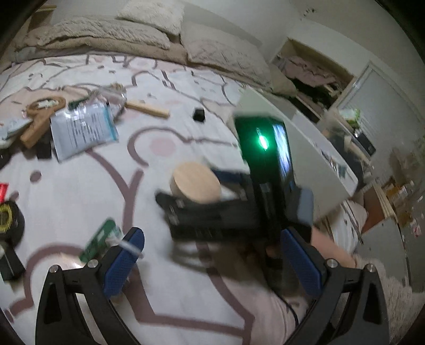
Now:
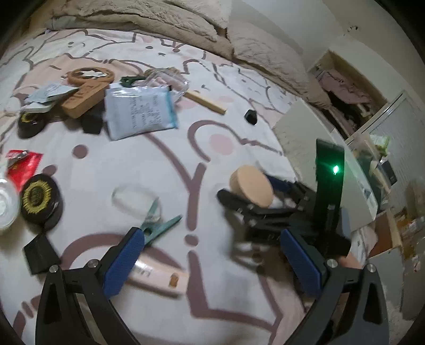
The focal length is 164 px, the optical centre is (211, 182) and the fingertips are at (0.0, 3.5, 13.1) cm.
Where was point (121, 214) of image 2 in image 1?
[67, 226]
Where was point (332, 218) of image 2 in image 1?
[272, 202]
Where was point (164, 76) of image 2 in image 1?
[105, 93]
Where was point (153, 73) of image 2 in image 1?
[96, 92]
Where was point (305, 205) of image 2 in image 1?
[247, 194]
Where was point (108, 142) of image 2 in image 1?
[56, 164]
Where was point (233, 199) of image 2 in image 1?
[166, 200]
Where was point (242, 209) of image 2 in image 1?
[174, 208]
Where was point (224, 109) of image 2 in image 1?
[166, 112]
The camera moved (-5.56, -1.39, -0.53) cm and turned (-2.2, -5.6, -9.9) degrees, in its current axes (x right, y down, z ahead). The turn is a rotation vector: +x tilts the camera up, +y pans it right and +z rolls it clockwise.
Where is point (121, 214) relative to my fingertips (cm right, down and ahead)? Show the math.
In image 1: (67, 226)
Lens distortion: too large to triangulate
Depth ~ 12.9 cm
Right of the camera ~ -8.0 cm
Down from the camera ~ 2.9 cm
From the fingertips = (right, down, depth) - fingertips = (-8.0, 2.9, 12.9) - (0.0, 3.5, 13.1) = (-8.0, -0.6, -0.2) cm
If I closed now, would that point be between the fingertips? no
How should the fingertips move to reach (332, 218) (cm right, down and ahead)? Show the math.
In image 1: (272, 202)
Lens distortion: too large to triangulate
Depth ~ 11.5 cm
Right of the camera ~ 11.0 cm
Down from the camera ~ 3.3 cm
From the fingertips = (right, down, depth) - fingertips = (11.0, 3.3, 11.5) - (0.0, 3.5, 13.1) = (11.0, -0.2, -1.6) cm
If I closed now, would that point be between the fingertips? no
